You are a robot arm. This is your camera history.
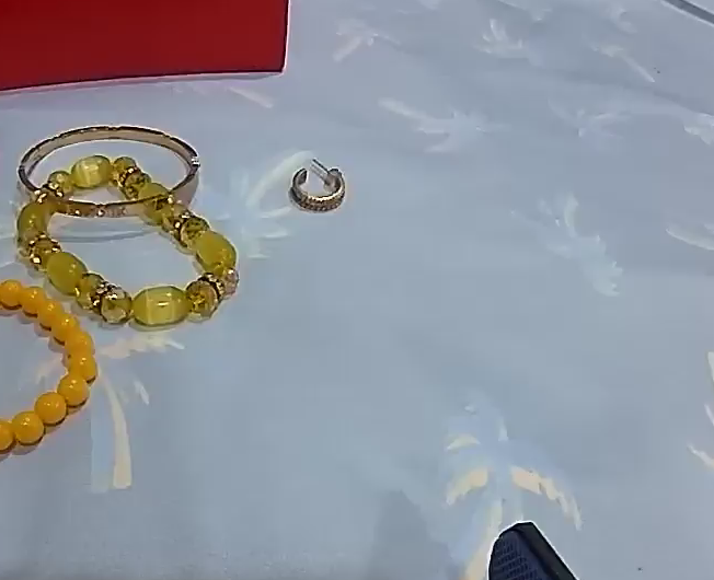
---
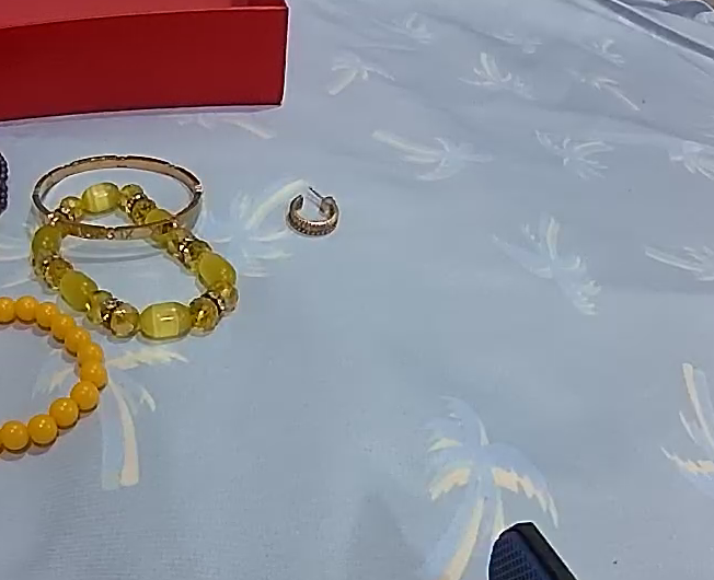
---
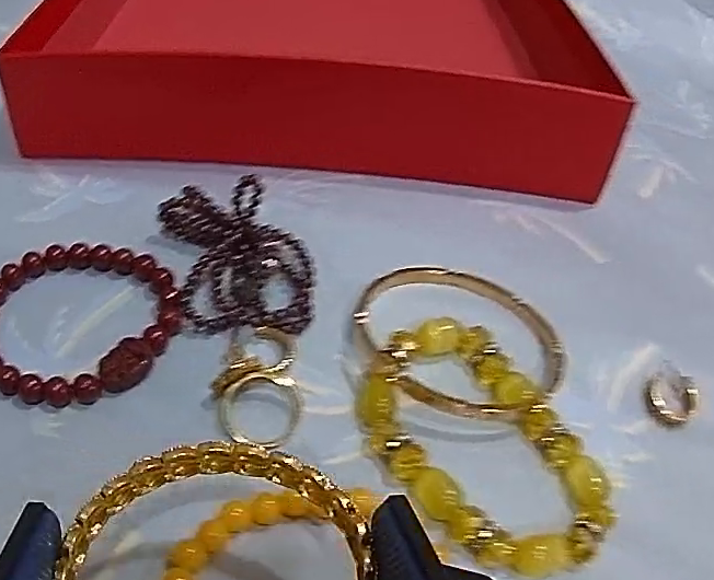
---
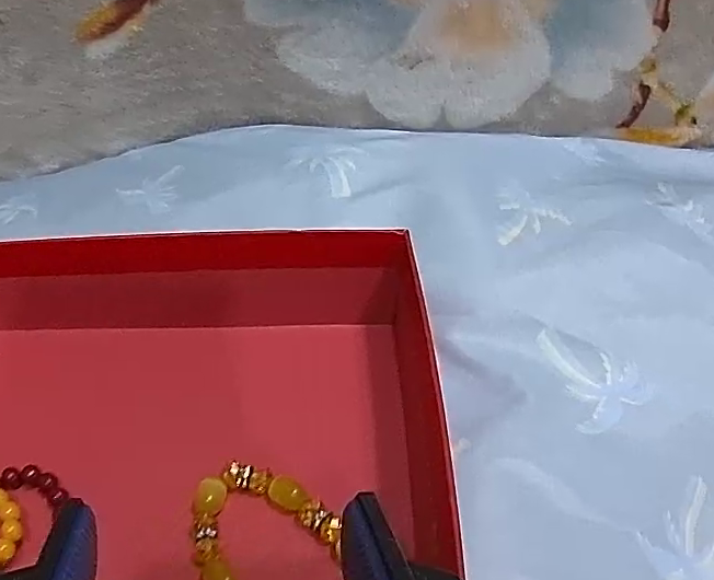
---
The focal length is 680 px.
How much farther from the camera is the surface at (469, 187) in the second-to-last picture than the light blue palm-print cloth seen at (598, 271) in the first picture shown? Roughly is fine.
4 centimeters.
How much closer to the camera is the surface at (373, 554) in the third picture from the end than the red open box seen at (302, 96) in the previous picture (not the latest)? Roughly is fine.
9 centimeters.
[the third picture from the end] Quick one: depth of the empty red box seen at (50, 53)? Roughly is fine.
About 26 centimeters.
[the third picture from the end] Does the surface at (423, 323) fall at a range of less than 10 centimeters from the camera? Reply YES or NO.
NO.
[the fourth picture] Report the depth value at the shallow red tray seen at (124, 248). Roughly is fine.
About 25 centimeters.
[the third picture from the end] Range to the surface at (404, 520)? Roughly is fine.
About 15 centimeters.
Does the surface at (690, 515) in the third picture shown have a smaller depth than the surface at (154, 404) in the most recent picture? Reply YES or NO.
YES.
